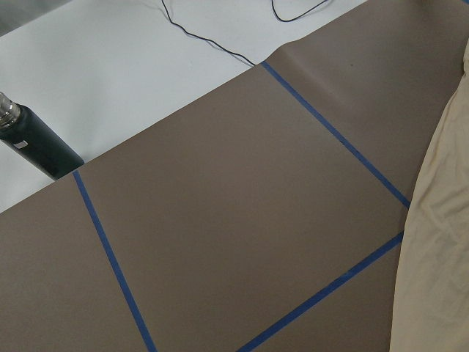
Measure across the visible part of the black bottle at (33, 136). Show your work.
Actual size ≈ 6.5 cm
Opposite edges: (18, 153), (45, 124)
Size in pixels = √((45 - 18)² + (153 - 124)²) = 40 px
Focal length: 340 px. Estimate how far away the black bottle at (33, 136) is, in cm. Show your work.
Depth = focal length · actual size / size in pixels = 340 · 6.5 / 40 = 55.2 cm
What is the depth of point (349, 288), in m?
0.45
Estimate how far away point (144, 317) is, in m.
0.47
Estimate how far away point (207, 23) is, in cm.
89.3
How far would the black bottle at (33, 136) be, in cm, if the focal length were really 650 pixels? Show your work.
Depth = focal length · actual size / size in pixels = 650 · 6.5 / 40 = 105.6 cm
